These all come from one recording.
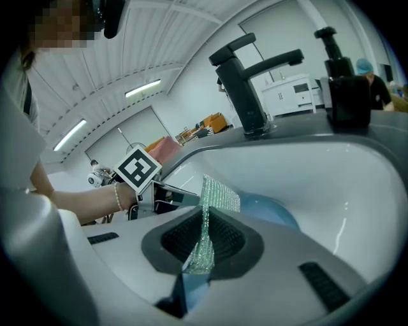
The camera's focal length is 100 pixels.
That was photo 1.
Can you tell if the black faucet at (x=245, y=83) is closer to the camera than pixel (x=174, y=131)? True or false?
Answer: True
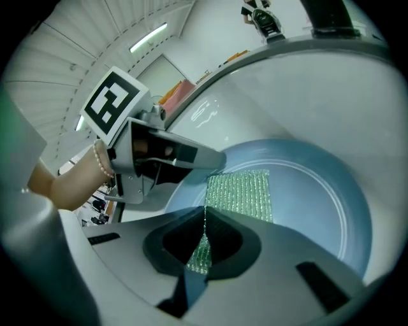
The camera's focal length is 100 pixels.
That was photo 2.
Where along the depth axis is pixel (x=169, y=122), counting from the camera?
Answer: 20.1 cm
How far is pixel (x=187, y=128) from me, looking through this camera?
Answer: 19.7 cm
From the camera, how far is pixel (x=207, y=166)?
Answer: 12.1 cm
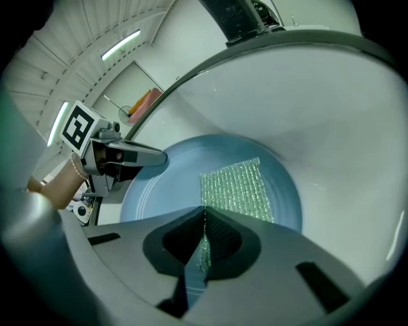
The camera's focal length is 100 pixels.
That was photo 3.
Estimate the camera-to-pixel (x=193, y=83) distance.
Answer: 15.1 cm
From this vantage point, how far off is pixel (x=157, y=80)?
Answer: 301.9 cm
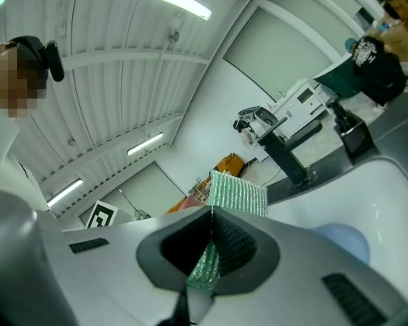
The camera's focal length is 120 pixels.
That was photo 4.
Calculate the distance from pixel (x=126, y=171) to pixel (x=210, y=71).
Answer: 436.3 cm
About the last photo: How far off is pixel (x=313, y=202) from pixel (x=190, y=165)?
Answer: 501.2 cm
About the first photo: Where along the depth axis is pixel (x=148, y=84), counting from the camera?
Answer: 212.7 cm
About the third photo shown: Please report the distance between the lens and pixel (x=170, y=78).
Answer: 323.8 cm
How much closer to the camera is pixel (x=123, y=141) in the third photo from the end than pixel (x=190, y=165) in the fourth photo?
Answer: 509.5 cm
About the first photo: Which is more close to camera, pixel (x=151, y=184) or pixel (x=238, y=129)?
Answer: Pixel (x=151, y=184)
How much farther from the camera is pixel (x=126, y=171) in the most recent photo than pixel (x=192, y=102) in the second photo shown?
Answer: 380.3 cm
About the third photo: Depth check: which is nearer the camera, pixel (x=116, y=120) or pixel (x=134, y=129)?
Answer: Pixel (x=134, y=129)
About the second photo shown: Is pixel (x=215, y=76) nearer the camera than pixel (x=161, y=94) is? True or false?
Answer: True
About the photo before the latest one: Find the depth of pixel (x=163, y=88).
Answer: 332.4 cm
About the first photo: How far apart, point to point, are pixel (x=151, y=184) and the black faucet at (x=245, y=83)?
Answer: 24.7 cm
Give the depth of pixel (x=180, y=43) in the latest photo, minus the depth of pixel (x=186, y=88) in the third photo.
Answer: 134.7 cm
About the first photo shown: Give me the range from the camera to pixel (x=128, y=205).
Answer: 15.2 cm
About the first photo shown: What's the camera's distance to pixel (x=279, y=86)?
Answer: 124.0 cm
